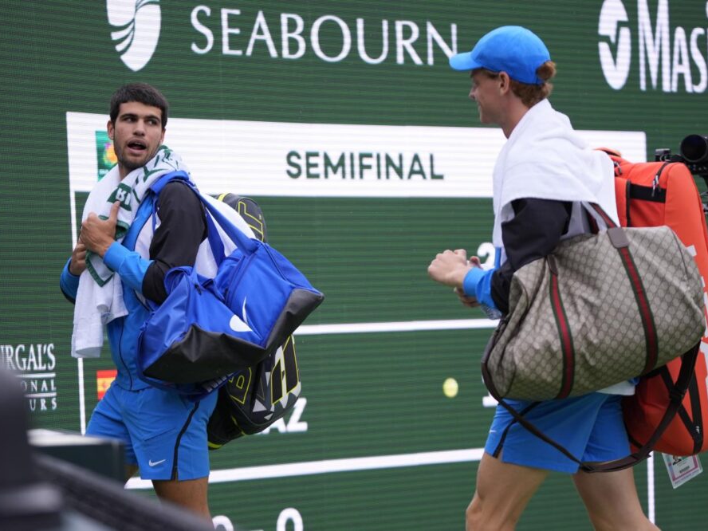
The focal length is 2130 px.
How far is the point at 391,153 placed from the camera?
10844mm

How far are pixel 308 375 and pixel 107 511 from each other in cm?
864

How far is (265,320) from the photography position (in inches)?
271

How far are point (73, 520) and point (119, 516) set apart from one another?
181 mm

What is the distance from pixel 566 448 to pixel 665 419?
306 mm

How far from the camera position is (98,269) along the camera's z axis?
7.23 metres

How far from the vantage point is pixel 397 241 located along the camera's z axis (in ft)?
35.8

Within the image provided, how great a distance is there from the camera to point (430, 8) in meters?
11.2

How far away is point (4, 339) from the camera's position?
900 cm

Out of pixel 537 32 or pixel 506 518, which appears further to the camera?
pixel 537 32

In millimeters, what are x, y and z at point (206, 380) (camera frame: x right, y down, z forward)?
(-483, 378, 7004)

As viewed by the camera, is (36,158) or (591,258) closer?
(591,258)

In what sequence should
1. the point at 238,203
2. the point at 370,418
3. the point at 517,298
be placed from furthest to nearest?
the point at 370,418
the point at 238,203
the point at 517,298

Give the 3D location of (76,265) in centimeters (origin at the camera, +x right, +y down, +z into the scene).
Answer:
(-97, 0, 744)

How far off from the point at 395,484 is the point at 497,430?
410 centimetres

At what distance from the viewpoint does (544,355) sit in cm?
589

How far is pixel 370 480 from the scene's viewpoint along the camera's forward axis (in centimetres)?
1059

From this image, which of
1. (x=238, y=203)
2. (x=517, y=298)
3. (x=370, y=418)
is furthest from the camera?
(x=370, y=418)

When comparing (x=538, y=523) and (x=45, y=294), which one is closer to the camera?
(x=45, y=294)

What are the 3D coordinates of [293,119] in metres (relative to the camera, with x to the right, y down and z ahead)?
(-0.30, -0.71, 10.41)

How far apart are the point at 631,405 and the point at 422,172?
14.4ft

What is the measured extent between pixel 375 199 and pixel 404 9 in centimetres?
103

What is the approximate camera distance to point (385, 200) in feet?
35.5
